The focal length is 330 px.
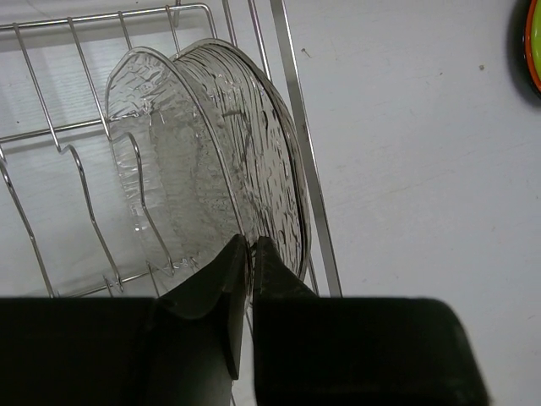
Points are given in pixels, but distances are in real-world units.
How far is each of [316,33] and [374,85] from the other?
7.2cm

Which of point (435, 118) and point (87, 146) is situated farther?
point (435, 118)

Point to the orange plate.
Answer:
[533, 72]

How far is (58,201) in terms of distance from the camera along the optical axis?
0.235 m

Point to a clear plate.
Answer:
(203, 161)

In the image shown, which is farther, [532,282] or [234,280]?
[532,282]

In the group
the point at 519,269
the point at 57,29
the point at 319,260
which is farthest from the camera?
the point at 519,269

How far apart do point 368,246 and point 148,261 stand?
8.13 inches

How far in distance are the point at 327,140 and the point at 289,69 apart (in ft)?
0.228

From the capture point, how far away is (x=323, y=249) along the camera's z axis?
31.3cm

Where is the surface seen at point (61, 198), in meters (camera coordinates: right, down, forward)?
(-0.145, -0.006, 0.235)

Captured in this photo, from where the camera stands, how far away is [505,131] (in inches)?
14.58

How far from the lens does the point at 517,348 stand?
1.407 feet

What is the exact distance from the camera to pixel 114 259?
0.829ft

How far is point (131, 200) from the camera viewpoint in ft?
0.804

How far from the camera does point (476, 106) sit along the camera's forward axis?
0.351 meters

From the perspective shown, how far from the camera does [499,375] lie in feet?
1.389

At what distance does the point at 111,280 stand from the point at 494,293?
1.405 feet

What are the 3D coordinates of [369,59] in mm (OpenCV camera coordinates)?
(97, -135, 302)
